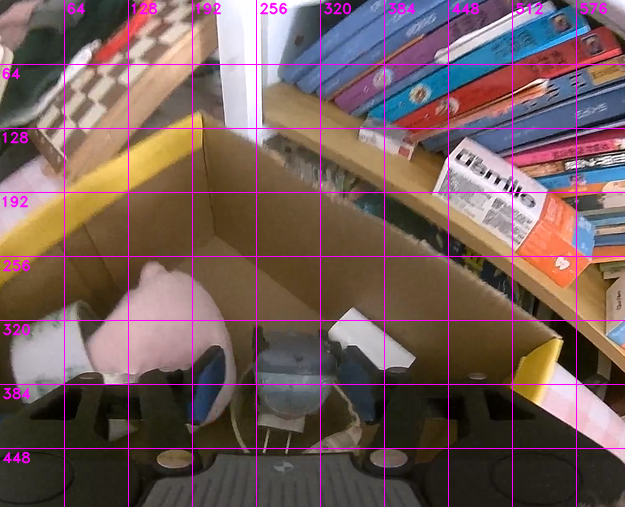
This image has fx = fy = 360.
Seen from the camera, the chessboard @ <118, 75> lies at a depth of 12 inches.
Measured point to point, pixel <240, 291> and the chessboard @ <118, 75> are 10 inches apart.
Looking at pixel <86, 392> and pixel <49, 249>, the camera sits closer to pixel <86, 392>.
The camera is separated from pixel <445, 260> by 6 inches.
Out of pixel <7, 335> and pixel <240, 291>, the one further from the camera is pixel <240, 291>.
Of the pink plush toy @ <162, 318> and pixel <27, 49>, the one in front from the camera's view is the pink plush toy @ <162, 318>.
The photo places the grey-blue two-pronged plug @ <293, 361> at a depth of 6 inches.
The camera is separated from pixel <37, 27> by 12 inches.
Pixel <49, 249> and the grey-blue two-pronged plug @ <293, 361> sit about 6 inches from each other.
